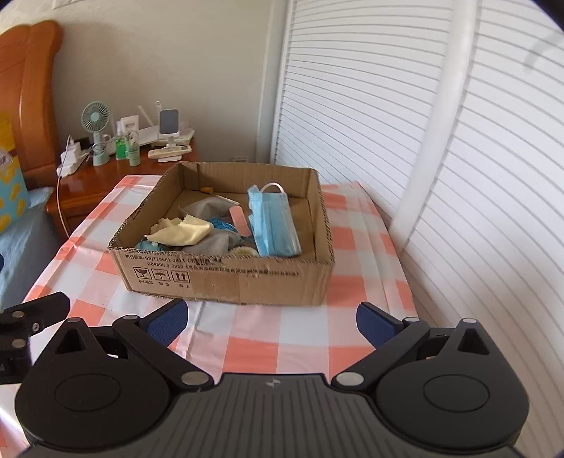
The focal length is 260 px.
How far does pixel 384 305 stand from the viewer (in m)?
0.324

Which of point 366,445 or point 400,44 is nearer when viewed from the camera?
point 366,445

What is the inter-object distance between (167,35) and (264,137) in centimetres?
60.1

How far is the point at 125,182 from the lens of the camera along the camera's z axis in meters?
0.511

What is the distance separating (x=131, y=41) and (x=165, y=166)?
0.534m

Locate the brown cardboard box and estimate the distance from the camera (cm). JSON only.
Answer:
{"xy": [226, 278], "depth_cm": 27.8}

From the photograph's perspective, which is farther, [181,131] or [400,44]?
[181,131]

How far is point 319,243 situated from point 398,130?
305mm

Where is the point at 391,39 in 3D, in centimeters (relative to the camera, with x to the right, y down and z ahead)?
(23.7, -41.1, 37.5)

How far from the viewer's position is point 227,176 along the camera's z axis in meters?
0.466

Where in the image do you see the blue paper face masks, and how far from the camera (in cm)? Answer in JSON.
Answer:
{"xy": [273, 226], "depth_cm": 33.4}

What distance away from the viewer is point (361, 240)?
42.7cm

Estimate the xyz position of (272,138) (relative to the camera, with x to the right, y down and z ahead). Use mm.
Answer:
(-11, -444, 1068)

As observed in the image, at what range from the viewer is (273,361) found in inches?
10.26

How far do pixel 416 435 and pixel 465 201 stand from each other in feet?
1.248

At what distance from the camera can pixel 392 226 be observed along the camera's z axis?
461mm

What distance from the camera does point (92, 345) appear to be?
61 mm

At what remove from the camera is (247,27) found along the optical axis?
28.92 inches

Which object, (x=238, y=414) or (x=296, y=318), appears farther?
(x=296, y=318)
